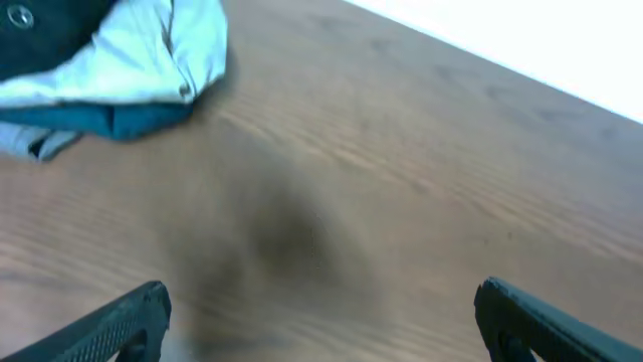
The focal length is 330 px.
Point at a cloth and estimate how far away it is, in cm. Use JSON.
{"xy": [34, 144], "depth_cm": 25.2}
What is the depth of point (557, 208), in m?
0.421
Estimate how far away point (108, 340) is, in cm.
6.9
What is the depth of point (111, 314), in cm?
7.1
